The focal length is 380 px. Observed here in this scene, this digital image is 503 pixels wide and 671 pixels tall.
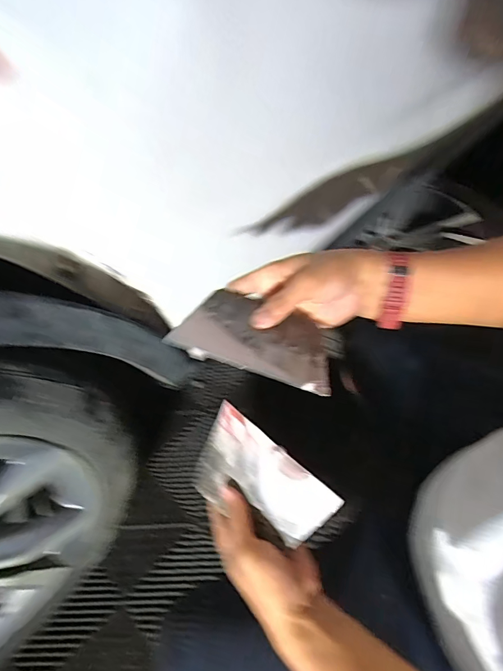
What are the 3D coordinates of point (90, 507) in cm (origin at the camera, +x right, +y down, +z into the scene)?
(-27.2, 29.2, 64.1)

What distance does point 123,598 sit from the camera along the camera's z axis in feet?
2.503

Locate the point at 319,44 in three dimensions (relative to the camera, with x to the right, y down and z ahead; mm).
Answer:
(106, -456, 603)

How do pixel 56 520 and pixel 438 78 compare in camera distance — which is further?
pixel 438 78

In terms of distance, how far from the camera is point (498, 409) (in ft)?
1.799

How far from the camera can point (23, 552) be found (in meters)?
0.592

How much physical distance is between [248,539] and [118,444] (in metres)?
0.308

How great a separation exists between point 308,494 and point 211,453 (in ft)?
0.372

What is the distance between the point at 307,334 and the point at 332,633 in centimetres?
27.4

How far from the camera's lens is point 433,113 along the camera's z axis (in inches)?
32.05

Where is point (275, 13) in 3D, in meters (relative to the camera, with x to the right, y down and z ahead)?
(0.035, -0.466, 0.557)

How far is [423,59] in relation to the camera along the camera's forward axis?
65.6 cm

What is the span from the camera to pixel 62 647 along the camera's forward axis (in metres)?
0.719

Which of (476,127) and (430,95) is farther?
(476,127)

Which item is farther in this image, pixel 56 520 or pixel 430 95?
pixel 430 95

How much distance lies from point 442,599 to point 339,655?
0.122 metres

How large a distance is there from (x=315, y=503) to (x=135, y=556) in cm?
63.8

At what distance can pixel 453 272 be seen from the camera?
0.366 m

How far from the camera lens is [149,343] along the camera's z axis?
1.589 feet

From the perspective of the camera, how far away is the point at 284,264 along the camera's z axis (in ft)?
1.259

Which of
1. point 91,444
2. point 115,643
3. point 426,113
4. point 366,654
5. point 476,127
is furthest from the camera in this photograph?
point 476,127

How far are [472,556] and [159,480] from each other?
29.09 inches

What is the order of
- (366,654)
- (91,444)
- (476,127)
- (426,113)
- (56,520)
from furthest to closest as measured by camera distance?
(476,127), (426,113), (56,520), (91,444), (366,654)
